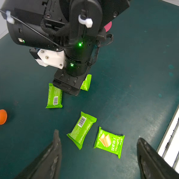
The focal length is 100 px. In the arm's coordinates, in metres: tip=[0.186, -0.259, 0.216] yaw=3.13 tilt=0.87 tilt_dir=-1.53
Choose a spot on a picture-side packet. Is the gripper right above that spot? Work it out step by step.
Picture-side packet: pixel (109, 142)
Spot straight below the gripper: (103, 136)
Error right in the picture ~ 0.015 m
Error up in the picture ~ -0.015 m
Picture right, in the arm's axes = (cos(yaw), sin(yaw)) = (cos(3.13), sin(3.13)) = (-1.000, 0.012)
Picture up, in the arm's axes = (-sin(yaw), cos(yaw)) = (-0.012, -1.000)
Move = error right * picture right + error up * picture up = 0.015 * (-1.000, 0.012) + (-0.015) * (-0.012, -1.000) = (-0.015, 0.015) m
Target = tip + move = (0.186, -0.259) + (-0.015, 0.015) = (0.171, -0.244) m
Length of the move = sqrt((-0.015)**2 + 0.015**2) = 0.021 m
Lined up (within 0.02 m)? 0.021 >= 0.02, so no
